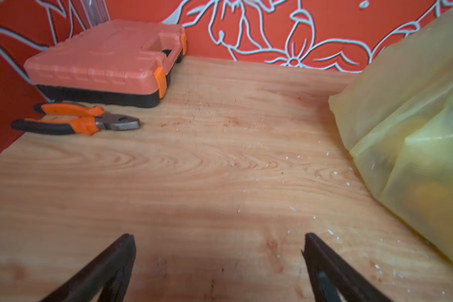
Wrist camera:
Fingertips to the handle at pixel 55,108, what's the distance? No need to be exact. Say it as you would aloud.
thirty-one centimetres
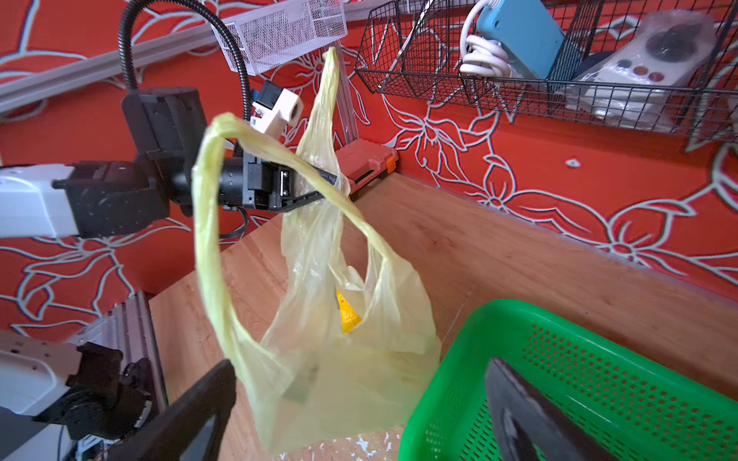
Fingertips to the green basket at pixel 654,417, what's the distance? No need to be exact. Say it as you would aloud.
thirty-nine centimetres
